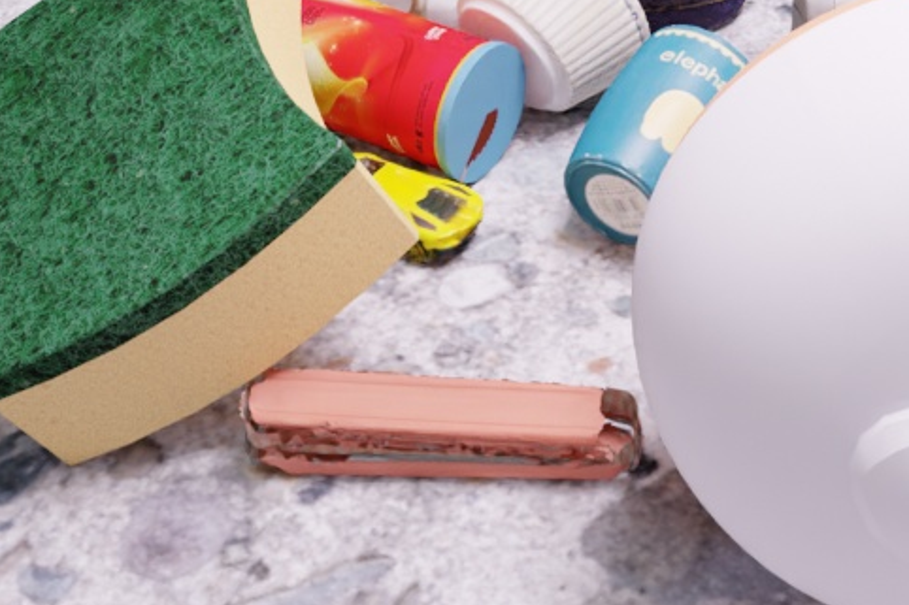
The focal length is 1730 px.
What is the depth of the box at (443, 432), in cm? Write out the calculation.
Endpoints: (244, 422), (640, 427)
True size ≈ 18.3 cm
Size in the image = √((640 - 244)² + (427 - 422)²) = 396 px
Distance = focal length · true size / size in the image = 1730 · 18.3 / 396 = 79.9 cm
